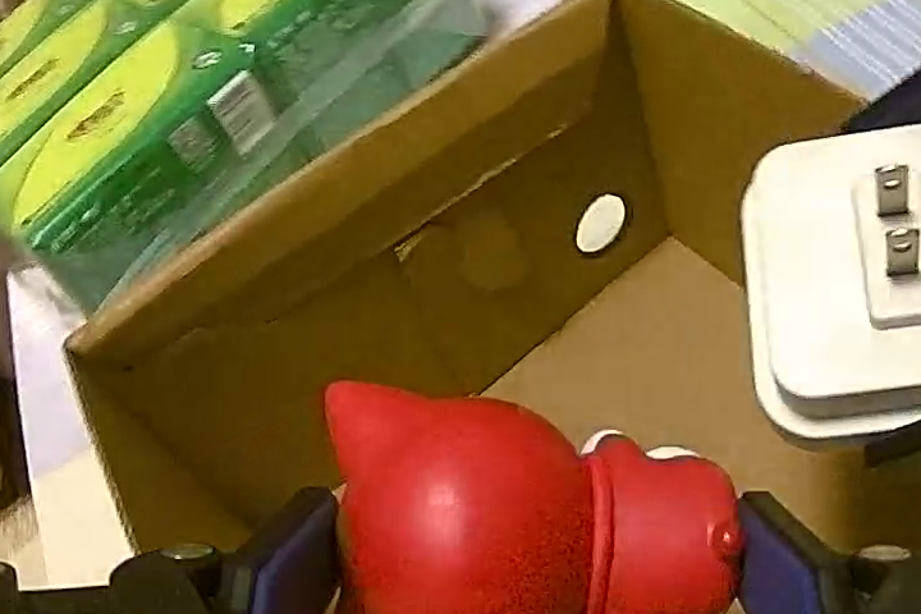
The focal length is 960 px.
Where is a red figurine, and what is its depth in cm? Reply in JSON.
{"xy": [496, 545], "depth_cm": 12.8}
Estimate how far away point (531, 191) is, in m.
0.33
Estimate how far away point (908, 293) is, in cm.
18.4
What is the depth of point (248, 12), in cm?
41.8
